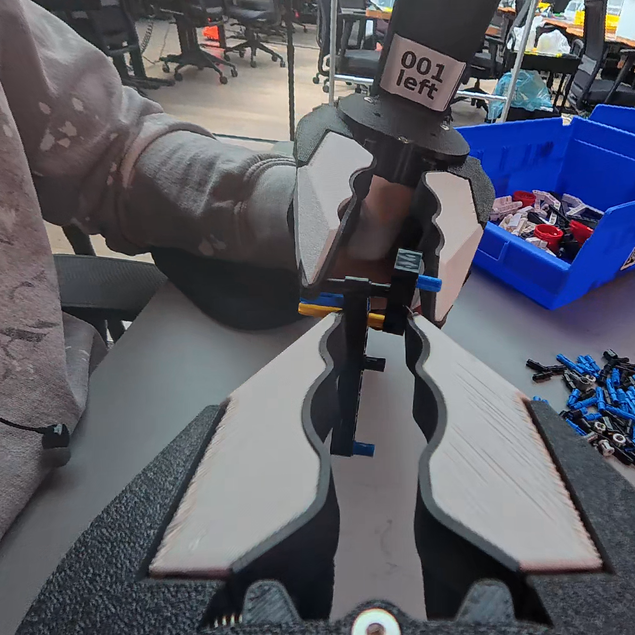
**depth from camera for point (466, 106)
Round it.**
425 centimeters

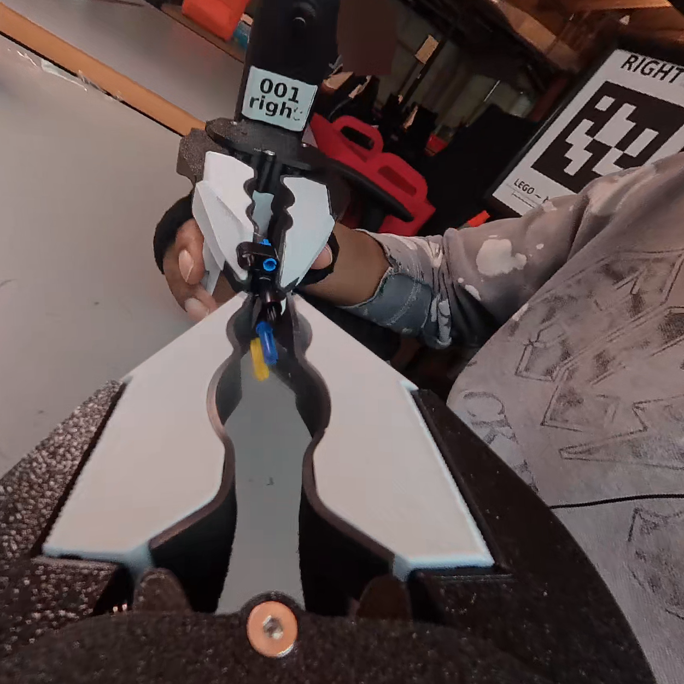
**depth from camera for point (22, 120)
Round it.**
39 centimeters

